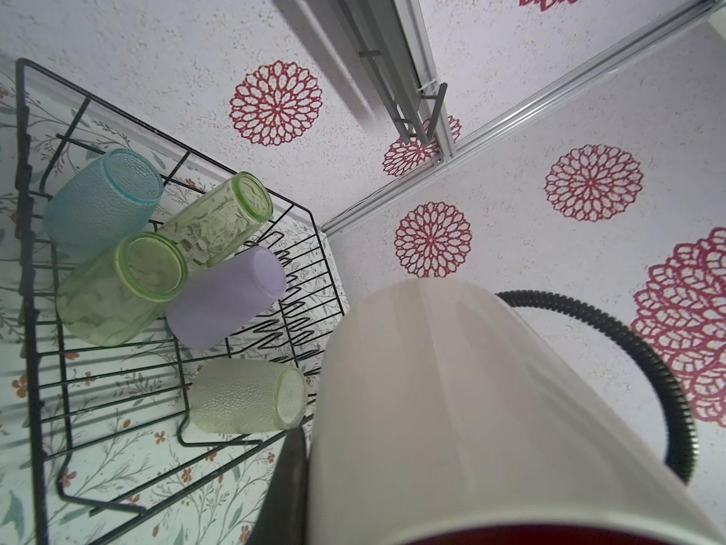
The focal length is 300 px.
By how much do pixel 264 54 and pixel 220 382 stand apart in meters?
0.439

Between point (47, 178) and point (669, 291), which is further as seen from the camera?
point (669, 291)

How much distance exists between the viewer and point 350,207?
3.160 feet

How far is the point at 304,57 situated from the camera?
0.473 metres

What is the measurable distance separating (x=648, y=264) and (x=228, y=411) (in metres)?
0.843

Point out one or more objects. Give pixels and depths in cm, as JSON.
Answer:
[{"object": "light-blue cup", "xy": [101, 202], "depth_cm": 23.7}, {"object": "lilac tumbler", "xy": [226, 298], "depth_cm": 31.0}]

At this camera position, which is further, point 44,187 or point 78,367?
point 44,187

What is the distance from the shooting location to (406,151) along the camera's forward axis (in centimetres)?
80.9

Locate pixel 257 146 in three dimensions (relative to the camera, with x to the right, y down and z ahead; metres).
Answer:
(-0.218, -0.240, 0.597)

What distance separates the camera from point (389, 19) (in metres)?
0.436

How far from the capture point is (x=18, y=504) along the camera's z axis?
195 millimetres

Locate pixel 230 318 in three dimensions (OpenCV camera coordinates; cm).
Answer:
(-14.8, 4.7, 32.1)

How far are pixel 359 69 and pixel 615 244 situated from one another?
2.116 ft

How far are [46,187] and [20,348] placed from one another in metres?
0.168

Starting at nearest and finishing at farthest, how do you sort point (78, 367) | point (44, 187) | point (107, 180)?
1. point (107, 180)
2. point (78, 367)
3. point (44, 187)

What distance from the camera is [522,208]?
2.663ft

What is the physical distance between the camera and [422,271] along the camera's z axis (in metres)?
0.894

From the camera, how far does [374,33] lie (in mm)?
343
